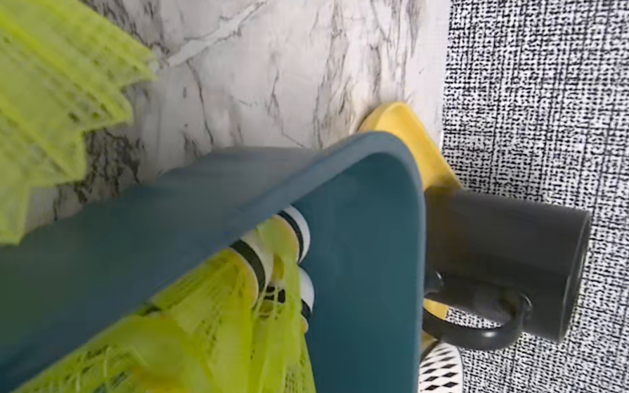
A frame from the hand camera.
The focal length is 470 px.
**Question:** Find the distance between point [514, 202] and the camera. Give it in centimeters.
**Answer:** 34.5 cm

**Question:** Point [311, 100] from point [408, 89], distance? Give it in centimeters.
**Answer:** 11.2 cm

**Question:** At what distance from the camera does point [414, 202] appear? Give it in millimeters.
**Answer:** 180 mm

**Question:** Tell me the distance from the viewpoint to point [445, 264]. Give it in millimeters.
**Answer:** 339 mm

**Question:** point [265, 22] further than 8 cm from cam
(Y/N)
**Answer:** Y

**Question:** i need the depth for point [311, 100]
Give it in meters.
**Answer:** 0.222 m

